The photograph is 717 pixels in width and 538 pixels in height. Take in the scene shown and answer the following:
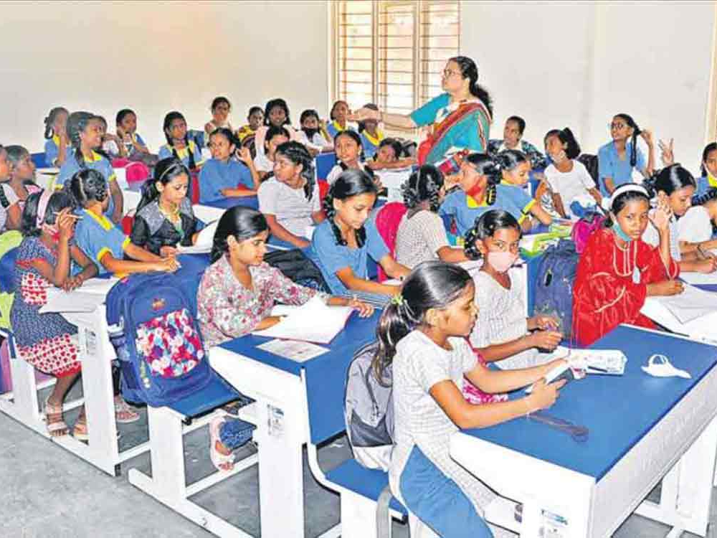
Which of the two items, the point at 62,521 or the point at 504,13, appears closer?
the point at 62,521

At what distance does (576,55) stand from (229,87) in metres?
4.32

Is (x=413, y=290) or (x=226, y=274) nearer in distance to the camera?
(x=413, y=290)

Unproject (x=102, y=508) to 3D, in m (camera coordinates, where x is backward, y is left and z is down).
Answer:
(-3.66, 1.07, 1.00)

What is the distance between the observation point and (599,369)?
2.83 meters

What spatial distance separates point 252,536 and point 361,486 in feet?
2.59

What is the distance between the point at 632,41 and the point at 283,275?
6349 mm

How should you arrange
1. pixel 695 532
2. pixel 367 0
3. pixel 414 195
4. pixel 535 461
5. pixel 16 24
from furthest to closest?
pixel 367 0 > pixel 16 24 > pixel 414 195 > pixel 695 532 > pixel 535 461

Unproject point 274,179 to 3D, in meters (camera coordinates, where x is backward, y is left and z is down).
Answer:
(-5.45, 0.52, -0.56)

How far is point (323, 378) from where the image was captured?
118 inches

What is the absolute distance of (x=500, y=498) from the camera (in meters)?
2.65

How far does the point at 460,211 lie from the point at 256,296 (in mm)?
1716

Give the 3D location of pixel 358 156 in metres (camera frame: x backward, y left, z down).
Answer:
(-6.75, 0.00, -0.87)

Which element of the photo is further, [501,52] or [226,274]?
[501,52]

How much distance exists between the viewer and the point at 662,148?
6.89 m

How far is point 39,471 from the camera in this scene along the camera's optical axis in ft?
13.1

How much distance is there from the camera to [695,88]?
8538 millimetres

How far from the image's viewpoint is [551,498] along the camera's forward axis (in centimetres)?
226

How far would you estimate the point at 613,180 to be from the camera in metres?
7.27

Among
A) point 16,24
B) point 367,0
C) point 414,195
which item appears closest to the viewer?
point 414,195

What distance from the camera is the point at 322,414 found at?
2.99 metres

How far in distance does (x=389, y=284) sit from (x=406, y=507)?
4.59 feet

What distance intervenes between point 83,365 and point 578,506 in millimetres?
2457
